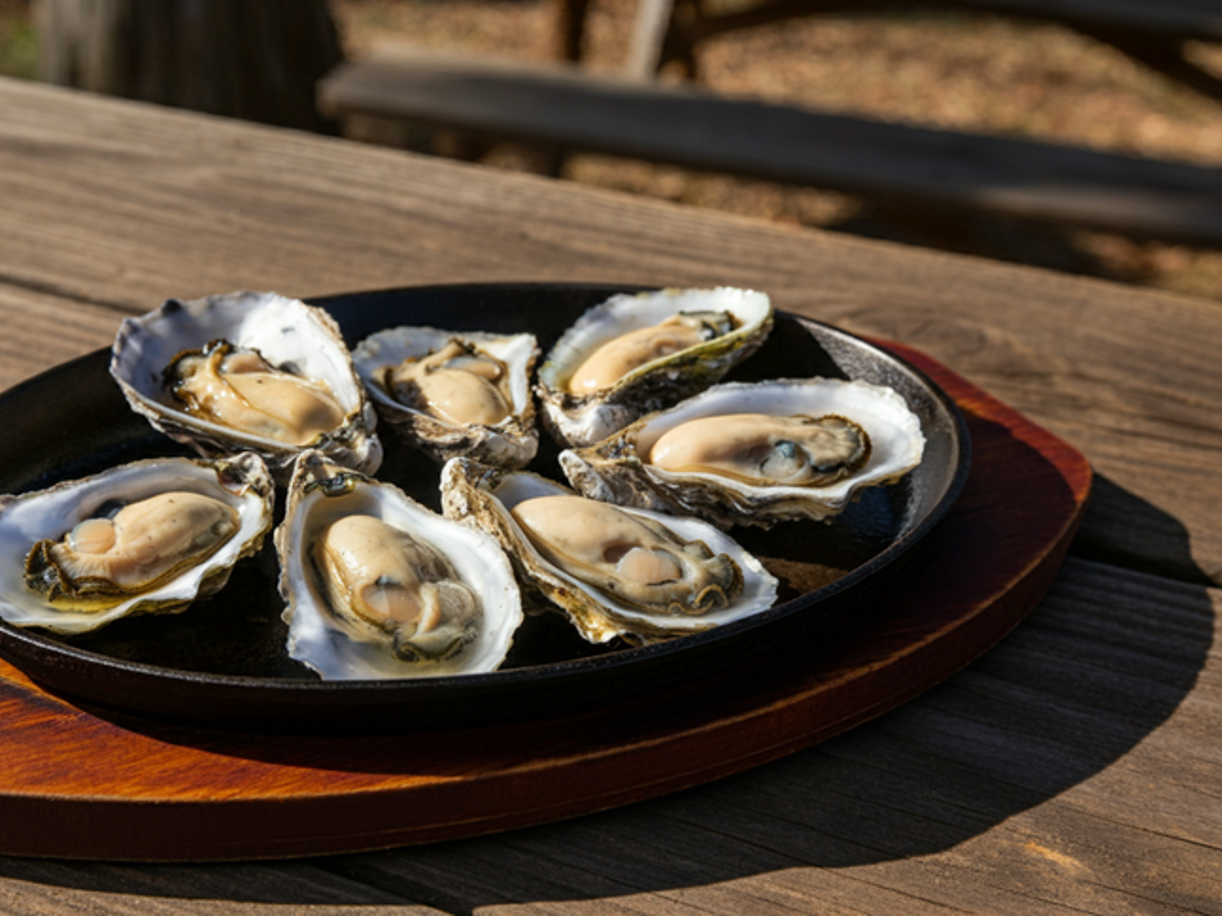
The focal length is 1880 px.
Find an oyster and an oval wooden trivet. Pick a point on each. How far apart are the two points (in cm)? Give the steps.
Oyster: pixel (754, 452), depth ≈ 51.9 cm
Oval wooden trivet: pixel (339, 788), depth ≈ 40.7 cm
Offset across the image ≈ 12.6 cm
Depth offset = 51.9 - 40.7 = 11.2 cm
Distance = √(offset across the image² + depth offset²) = √(12.6² + 11.2²) = 16.9 cm
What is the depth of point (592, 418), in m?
0.53
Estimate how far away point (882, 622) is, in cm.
46.3
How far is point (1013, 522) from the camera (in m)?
0.51
